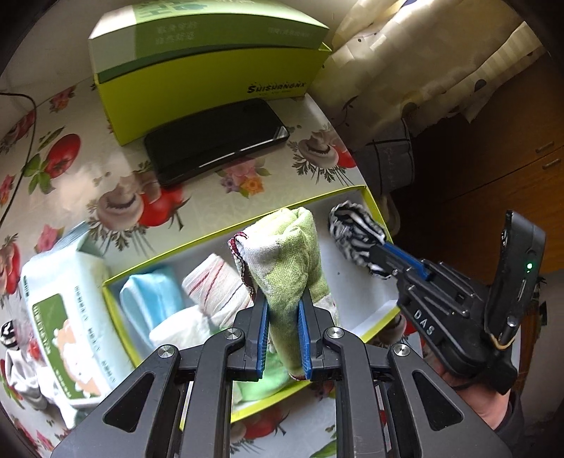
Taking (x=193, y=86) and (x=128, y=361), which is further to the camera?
(x=193, y=86)

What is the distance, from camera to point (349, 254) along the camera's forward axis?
0.219 metres

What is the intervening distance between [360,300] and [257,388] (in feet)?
0.488

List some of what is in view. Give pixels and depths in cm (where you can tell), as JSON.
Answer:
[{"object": "black phone", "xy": [214, 141], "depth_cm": 21.3}, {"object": "green box", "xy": [205, 60], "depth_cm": 14.5}, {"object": "striped sock", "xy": [8, 339]}, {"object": "light green cloth", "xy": [268, 380], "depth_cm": 16.2}, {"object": "yellow-green tray", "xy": [369, 198], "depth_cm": 23.4}, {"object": "white red-striped cloth", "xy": [214, 284], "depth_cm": 14.8}]

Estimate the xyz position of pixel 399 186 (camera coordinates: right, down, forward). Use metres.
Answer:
(0.377, -0.158, 0.599)

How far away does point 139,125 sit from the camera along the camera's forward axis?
176 millimetres

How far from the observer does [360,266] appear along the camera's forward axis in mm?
242

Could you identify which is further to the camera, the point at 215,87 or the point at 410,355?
the point at 215,87

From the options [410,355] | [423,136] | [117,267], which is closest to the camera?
[410,355]

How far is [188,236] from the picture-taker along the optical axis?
0.192 metres

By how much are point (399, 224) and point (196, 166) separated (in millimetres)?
768

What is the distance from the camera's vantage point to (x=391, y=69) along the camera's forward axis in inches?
9.17

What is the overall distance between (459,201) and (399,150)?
0.369 meters

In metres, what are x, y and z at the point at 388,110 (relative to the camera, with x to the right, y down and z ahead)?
(0.190, -0.222, 0.302)

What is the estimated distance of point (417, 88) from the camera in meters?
0.248

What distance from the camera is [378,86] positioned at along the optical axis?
27.6cm

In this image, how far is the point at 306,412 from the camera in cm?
18.6

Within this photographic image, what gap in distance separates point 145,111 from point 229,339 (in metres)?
0.225
